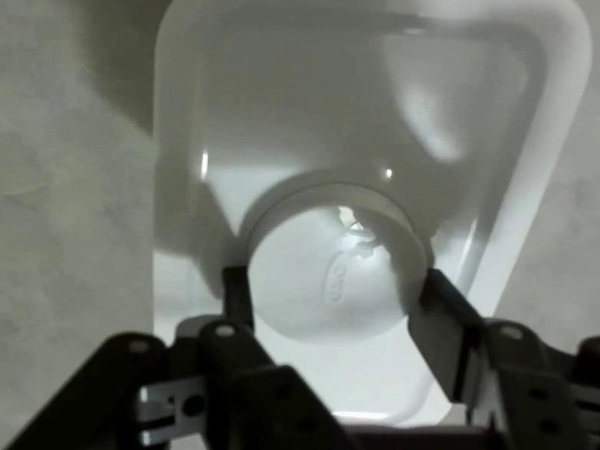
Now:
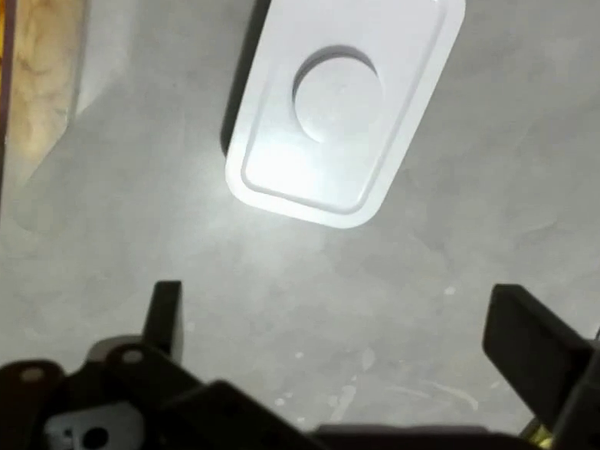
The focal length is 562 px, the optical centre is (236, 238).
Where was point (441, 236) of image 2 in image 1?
out of view
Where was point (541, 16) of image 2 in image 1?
out of view
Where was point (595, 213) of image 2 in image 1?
out of view
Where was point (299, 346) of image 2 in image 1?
hidden
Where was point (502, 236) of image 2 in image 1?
out of view
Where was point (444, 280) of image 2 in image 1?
out of view
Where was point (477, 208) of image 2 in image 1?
out of view
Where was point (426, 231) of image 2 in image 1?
out of view
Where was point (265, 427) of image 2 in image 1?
on the gripper
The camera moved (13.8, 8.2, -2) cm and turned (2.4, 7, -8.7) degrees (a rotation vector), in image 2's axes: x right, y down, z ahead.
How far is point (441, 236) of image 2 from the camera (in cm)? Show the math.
Match in image 1: out of view, so can't triangulate
Depth by eye ≈ 41.9 cm
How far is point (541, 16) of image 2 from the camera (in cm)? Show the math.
Match in image 1: out of view, so can't triangulate
Depth by eye ≈ 34.6 cm
